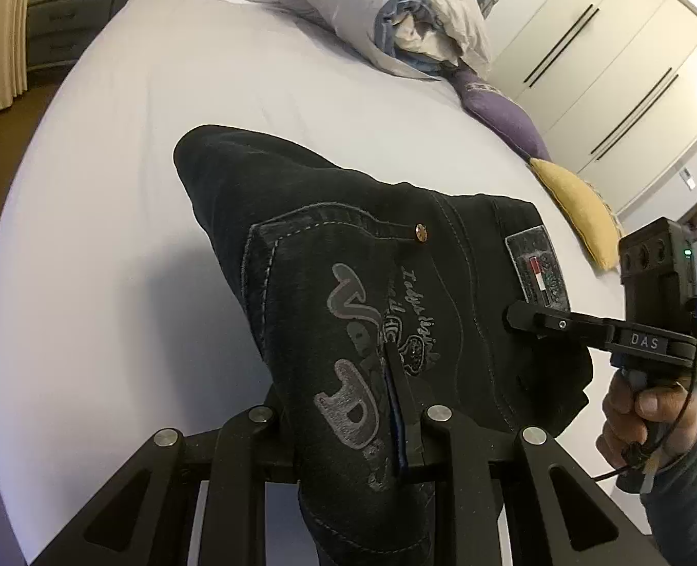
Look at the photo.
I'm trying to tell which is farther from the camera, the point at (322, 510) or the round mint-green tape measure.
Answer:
Not in this picture
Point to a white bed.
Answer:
(116, 208)
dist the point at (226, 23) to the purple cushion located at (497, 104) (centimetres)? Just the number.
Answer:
84.8
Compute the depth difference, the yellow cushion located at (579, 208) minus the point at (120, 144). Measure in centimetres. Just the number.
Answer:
58.5
